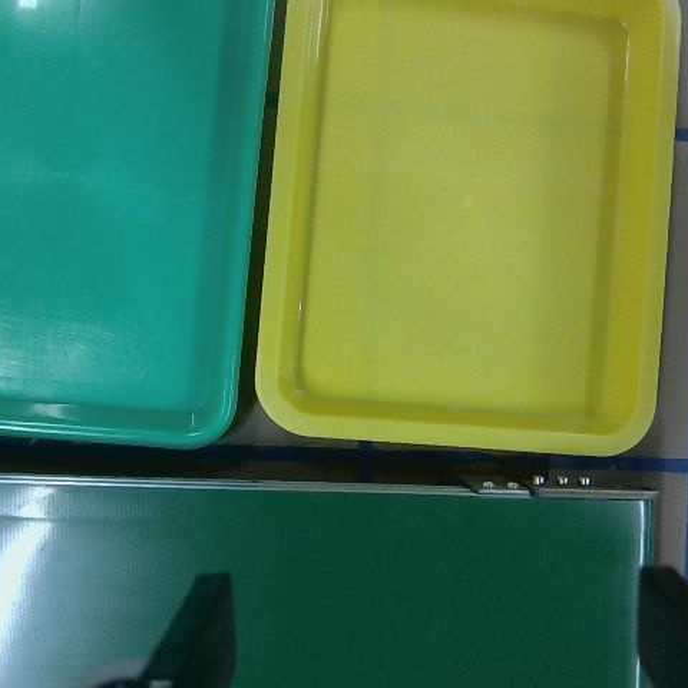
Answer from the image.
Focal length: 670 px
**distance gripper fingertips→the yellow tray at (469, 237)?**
Around 33.0 cm

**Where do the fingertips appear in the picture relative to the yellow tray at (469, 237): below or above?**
Below

